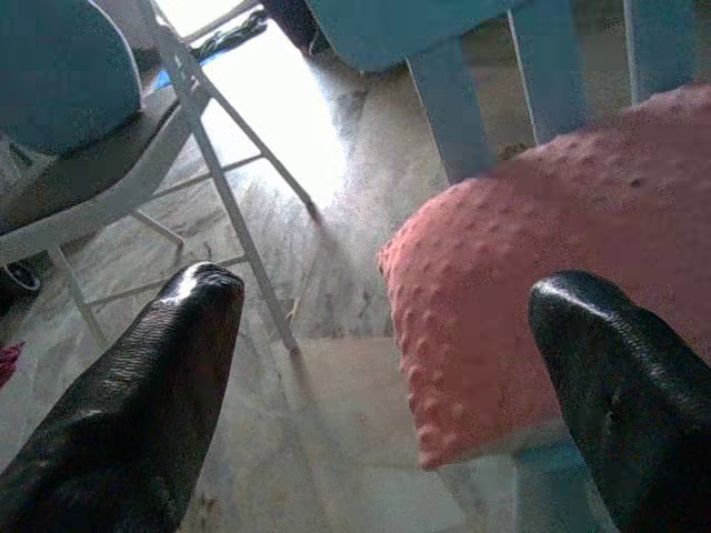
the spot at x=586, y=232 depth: 31.1 centimeters
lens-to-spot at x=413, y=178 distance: 102.6 centimeters
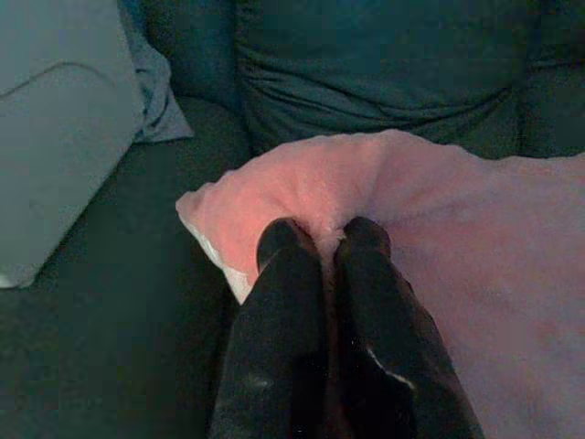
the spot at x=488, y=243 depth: 11.8 centimeters
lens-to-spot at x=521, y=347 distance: 9.2 centimeters
